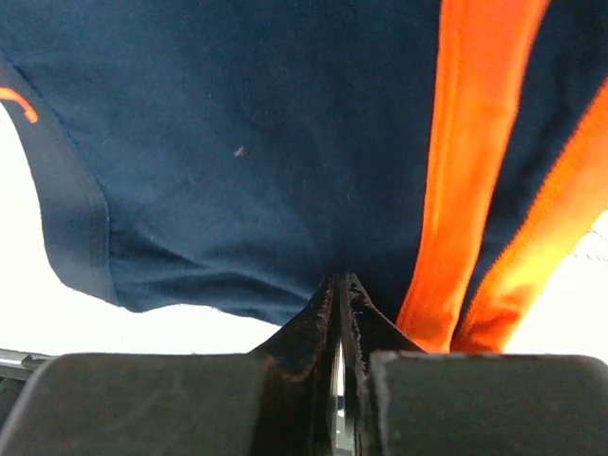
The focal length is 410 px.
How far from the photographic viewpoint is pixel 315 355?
2.96 inches

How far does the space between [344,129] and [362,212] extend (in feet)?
0.09

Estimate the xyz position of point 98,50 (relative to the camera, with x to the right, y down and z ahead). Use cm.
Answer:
(-6.1, -5.3, 12.9)

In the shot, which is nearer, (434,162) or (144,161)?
(434,162)

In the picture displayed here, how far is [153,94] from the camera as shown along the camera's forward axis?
13.1cm

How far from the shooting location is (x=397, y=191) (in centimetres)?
12.0

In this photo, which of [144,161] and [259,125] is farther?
[144,161]

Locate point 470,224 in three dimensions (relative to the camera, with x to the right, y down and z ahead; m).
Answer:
(0.046, -0.001, 0.109)

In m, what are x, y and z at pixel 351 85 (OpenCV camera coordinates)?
(0.013, -0.037, 0.107)

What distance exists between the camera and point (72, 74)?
0.14 m

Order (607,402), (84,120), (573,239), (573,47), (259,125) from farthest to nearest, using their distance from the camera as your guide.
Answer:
(84,120), (259,125), (573,239), (573,47), (607,402)

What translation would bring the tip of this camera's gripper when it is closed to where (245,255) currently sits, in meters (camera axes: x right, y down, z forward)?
(-0.035, -0.010, 0.008)

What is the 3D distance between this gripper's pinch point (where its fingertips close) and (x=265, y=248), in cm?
3.1

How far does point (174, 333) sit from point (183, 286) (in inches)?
3.39

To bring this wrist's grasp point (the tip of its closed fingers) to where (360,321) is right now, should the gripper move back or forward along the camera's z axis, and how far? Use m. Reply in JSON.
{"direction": "back", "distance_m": 0.053}

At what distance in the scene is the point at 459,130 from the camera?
99mm

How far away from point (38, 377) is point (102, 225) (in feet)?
0.50

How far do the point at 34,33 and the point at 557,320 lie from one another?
191 millimetres

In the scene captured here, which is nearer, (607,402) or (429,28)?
(607,402)

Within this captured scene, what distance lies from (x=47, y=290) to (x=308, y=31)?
0.26 meters

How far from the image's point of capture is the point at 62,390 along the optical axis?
0.04 meters

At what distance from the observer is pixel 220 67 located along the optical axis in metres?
0.12

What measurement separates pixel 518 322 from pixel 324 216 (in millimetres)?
73

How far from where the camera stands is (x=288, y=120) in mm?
120

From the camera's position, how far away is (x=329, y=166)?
0.12m

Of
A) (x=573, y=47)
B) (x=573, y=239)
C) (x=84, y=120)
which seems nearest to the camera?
(x=573, y=47)

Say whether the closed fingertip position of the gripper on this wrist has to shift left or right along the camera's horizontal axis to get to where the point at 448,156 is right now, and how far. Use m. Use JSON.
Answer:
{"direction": "right", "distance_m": 0.024}
